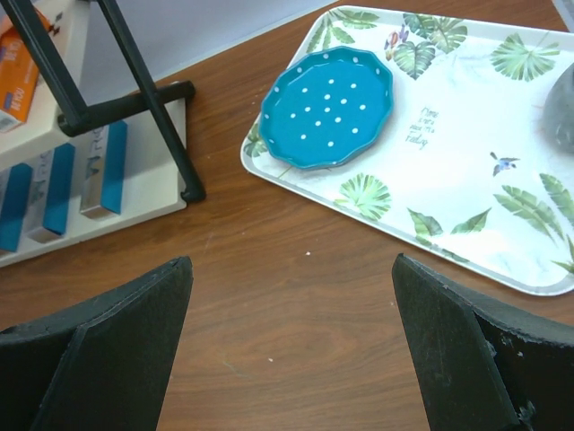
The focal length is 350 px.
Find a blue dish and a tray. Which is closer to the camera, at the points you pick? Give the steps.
Blue dish: pixel (327, 108), depth ≈ 50.0 cm
Tray: pixel (461, 177), depth ≈ 41.3 cm
Depths: 41.3 < 50.0
Closer: tray
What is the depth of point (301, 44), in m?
0.555
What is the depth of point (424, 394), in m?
0.114
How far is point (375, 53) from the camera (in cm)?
51.4
